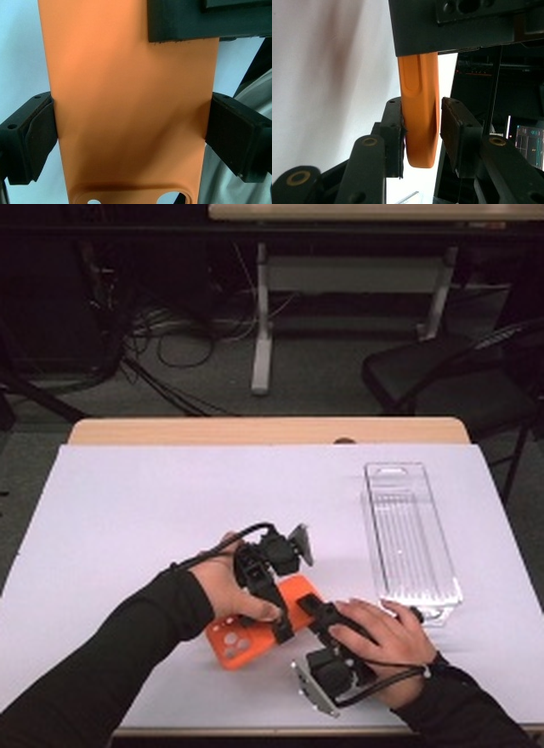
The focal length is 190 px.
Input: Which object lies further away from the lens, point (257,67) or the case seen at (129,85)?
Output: point (257,67)
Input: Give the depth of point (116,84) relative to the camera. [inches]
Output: 3.0
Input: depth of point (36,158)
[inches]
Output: 2.7
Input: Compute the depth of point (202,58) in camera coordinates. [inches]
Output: 3.1
